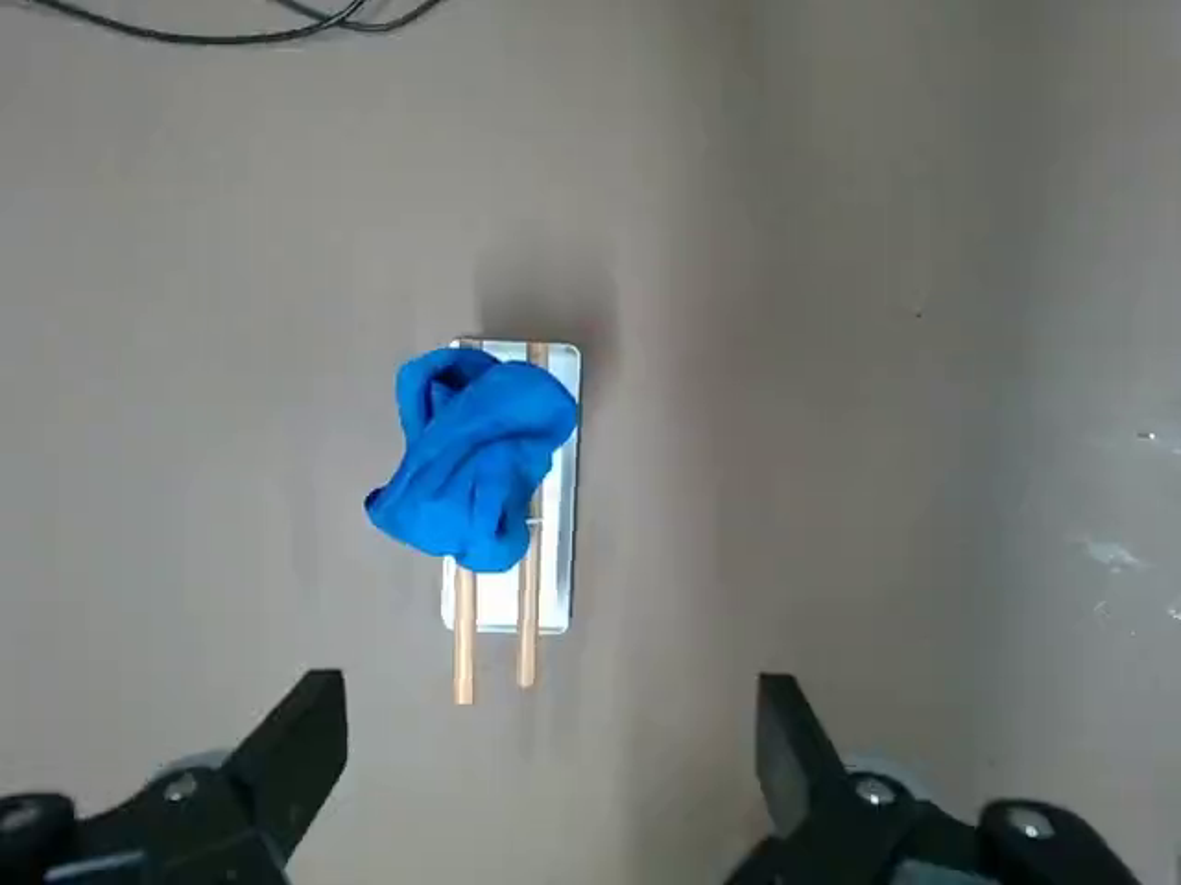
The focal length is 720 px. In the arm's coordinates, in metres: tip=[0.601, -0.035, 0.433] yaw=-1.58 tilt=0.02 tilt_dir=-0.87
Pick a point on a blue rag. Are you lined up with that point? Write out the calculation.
Blue rag: pixel (486, 423)
Going straight down, the gripper lands at: (582, 455)
Offset right in the picture ~ -0.053 m
Offset up in the picture ~ 0.040 m
Picture right, in the arm's axes = (cos(yaw), sin(yaw)) = (cos(-1.58), sin(-1.58)) = (-0.009, -1.000)
Picture up, in the arm's axes = (-sin(yaw), cos(yaw)) = (1.000, -0.009)
Move = offset right * picture right + offset up * picture up = -0.053 * (-0.009, -1.000) + 0.040 * (1.000, -0.009) = (0.040, 0.053) m
Goal = tip + move = (0.601, -0.035) + (0.040, 0.053) = (0.641, 0.018) m
Length of the move = sqrt(0.040**2 + 0.053**2) = 0.066 m
Lined up (within 0.02 m)? 0.066 >= 0.02, so no
